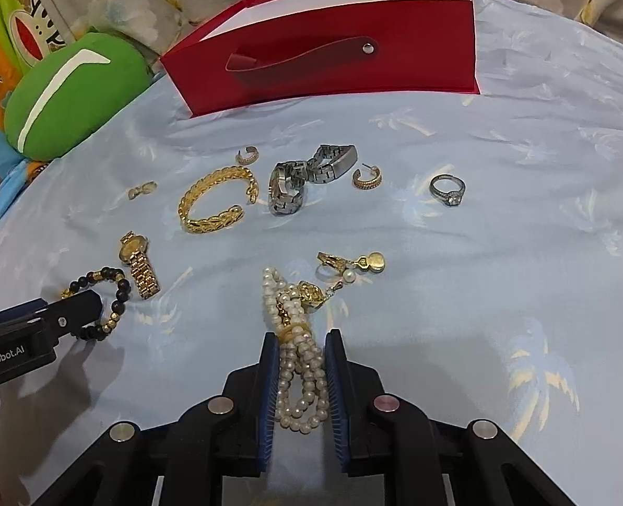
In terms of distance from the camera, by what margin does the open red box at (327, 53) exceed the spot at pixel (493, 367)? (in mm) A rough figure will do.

140mm

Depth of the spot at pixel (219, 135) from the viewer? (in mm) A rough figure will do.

288mm

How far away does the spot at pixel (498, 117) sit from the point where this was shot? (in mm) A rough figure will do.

210mm

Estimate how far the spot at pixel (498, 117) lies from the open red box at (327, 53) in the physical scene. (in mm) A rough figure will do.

153mm

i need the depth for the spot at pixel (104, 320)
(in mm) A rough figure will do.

167mm

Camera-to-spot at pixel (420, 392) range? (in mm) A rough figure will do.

106mm

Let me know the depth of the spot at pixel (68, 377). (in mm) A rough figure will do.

144mm

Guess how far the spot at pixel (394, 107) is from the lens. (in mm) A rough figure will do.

246mm

